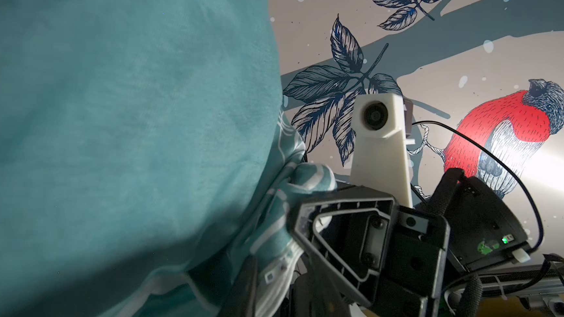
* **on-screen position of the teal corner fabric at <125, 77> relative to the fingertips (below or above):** Above.
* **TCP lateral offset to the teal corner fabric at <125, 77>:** Left: 3.4 centimeters.
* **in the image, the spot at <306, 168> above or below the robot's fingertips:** Above.
